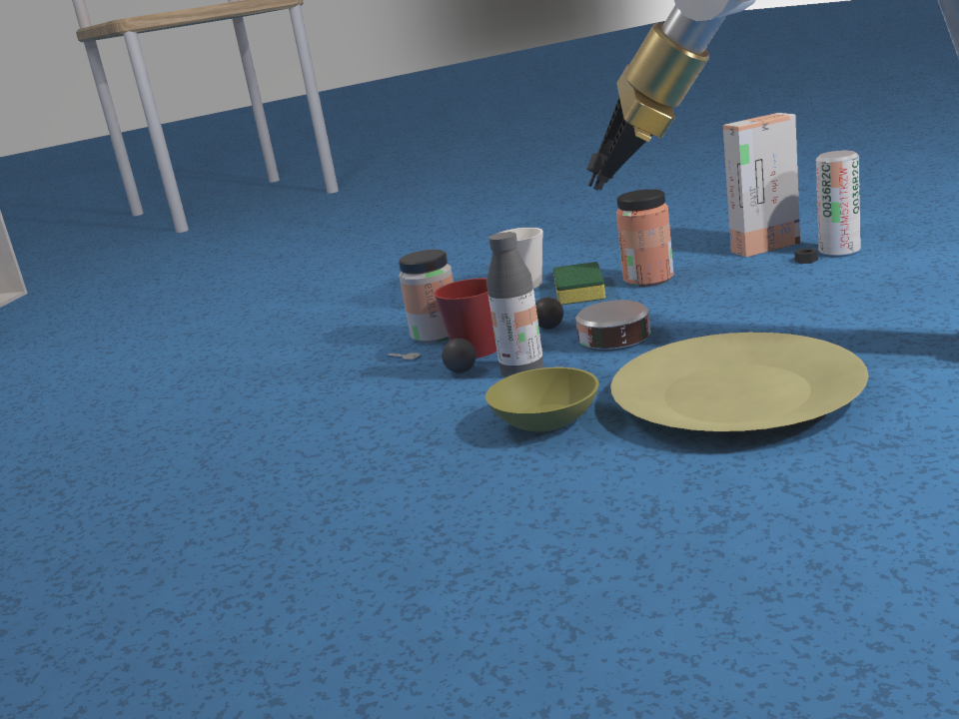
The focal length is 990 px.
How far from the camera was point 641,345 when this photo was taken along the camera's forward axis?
1.134 m

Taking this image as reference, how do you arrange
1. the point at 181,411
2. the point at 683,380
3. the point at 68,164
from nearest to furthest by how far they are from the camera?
the point at 683,380 < the point at 181,411 < the point at 68,164

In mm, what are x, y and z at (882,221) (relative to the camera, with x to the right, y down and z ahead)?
(593, -203, 1453)

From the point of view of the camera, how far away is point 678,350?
3.467ft

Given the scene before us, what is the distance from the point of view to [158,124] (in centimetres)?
214.2

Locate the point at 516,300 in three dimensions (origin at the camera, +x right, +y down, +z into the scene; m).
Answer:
(0.040, -0.064, 1.065)

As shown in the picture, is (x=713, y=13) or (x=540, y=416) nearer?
(x=540, y=416)

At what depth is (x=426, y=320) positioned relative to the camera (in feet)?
4.051

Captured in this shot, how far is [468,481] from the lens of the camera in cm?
88.4

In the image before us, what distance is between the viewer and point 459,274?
1537 millimetres

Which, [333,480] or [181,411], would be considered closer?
[333,480]

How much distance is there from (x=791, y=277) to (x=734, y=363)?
12.02 inches

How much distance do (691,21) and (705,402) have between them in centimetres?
42.8

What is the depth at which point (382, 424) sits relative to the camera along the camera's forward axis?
103.3 centimetres

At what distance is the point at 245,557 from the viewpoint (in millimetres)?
819

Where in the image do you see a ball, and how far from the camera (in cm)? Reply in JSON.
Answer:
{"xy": [459, 356], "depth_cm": 111.5}

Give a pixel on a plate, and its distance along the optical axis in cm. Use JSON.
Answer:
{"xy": [739, 381], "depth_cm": 98.7}

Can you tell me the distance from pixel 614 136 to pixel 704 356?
325mm

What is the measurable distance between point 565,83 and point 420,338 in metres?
2.939
